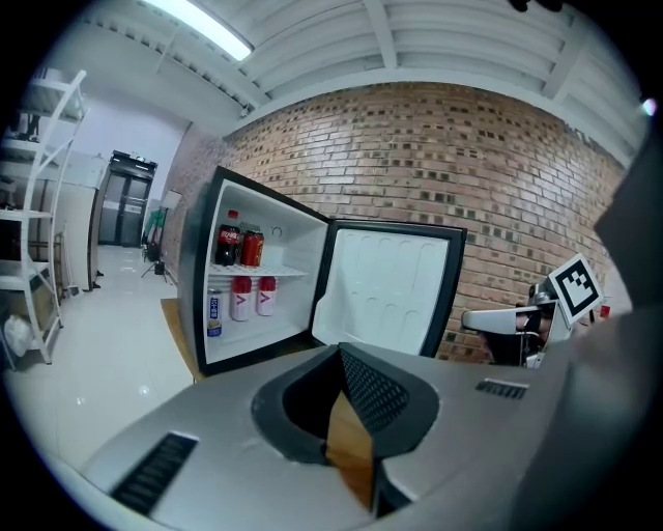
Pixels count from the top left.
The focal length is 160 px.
Prompt: Taking the spot at pixel (203, 334) as the reference, how far behind it is the spot at pixel (359, 176) in depth in meters?
Response: 0.579 m

Prompt: How much more depth does the spot at pixel (265, 212) have than the spot at pixel (461, 255) in meters?
Response: 0.153 m

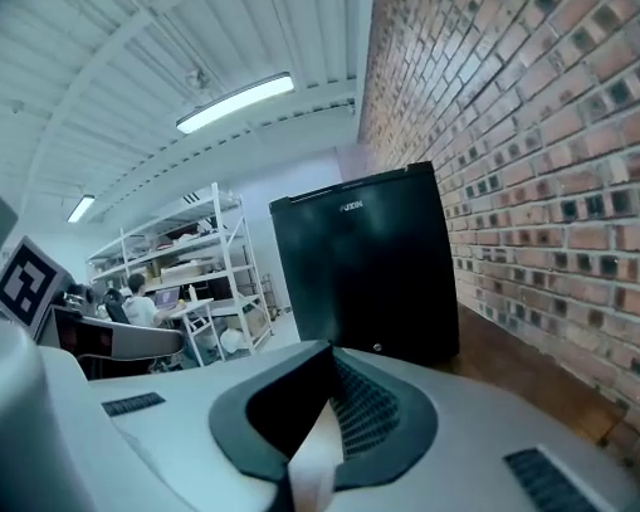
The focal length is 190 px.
Prompt: Taking the spot at pixel (161, 281) as the reference, how far behind it is the spot at pixel (284, 306) in depth in meters?
Response: 1.323 m

Prompt: How much more depth does the spot at pixel (381, 88) have than the spot at pixel (479, 326) in meters?
Response: 0.574 m

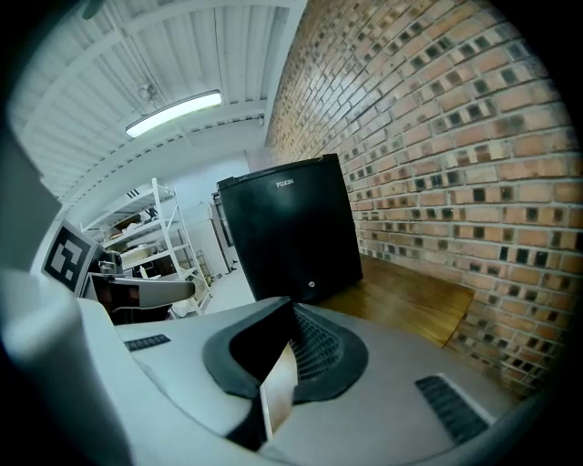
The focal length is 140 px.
Prompt: How much more depth does the spot at pixel (240, 140) have than the spot at pixel (294, 152) in meters?
Response: 0.794 m

